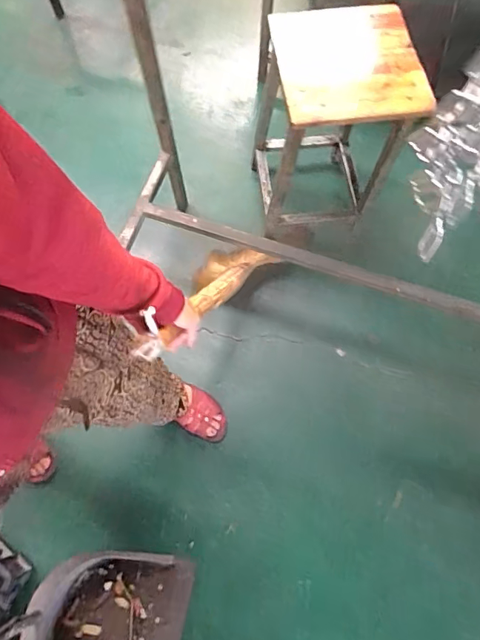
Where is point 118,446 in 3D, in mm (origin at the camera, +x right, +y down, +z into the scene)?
(-328, 302, 1303)

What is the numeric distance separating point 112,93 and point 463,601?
6.193 ft

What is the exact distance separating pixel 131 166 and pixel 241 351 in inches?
32.66

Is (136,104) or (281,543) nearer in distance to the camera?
(281,543)

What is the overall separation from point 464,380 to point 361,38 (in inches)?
37.39

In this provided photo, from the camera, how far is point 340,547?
4.161ft

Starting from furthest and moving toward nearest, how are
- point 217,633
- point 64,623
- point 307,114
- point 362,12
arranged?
point 217,633, point 64,623, point 362,12, point 307,114

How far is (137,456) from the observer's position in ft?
4.26

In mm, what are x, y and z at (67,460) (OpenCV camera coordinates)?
(-457, 333, 1285)

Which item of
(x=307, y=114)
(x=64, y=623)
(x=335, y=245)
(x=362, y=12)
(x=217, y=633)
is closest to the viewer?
(x=307, y=114)

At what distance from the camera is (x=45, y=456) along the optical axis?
1.27 meters

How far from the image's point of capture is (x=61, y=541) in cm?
123.9

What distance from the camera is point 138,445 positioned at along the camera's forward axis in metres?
1.31

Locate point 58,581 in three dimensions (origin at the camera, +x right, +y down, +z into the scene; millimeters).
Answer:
(-362, 484, 1020)

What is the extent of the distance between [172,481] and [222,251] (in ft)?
2.07

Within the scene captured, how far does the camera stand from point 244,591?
1249mm

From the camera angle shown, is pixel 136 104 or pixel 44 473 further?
pixel 136 104

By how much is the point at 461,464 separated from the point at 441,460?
0.181ft

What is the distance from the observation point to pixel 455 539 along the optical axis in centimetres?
129.3

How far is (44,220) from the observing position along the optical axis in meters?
0.30

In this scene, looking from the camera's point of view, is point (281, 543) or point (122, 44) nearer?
point (281, 543)

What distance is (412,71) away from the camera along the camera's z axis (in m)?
0.84

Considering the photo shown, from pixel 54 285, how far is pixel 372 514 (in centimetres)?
110.0
